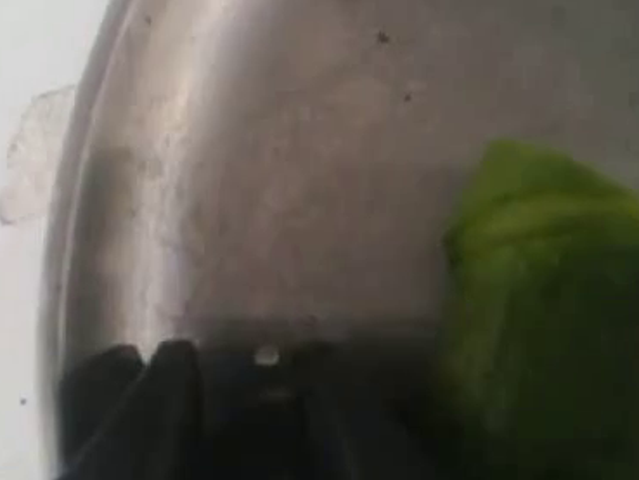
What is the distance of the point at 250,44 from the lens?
128 millimetres

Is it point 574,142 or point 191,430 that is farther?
point 574,142

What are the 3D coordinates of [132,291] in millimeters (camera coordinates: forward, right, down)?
(127, -28, 8)

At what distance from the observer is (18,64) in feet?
0.458

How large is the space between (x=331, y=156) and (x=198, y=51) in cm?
2.7

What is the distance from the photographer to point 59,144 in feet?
0.449

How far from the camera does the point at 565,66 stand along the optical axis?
0.402 ft

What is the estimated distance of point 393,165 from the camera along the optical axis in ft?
0.407

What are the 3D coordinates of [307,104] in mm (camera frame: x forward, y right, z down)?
(127, -2, -20)

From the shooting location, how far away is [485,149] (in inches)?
4.82

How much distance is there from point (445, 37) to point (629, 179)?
0.104ft

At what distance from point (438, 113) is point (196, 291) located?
0.144 feet

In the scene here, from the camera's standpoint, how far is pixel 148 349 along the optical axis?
0.125m

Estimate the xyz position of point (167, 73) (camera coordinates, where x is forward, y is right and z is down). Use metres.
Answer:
(0.130, -0.024, -0.026)

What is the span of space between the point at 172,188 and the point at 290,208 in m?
0.019

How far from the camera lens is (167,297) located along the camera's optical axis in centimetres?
12.6

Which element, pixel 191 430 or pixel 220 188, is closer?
pixel 191 430

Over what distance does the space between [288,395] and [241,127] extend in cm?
4.0

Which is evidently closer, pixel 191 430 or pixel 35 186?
pixel 191 430

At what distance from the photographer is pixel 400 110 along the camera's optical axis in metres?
0.125
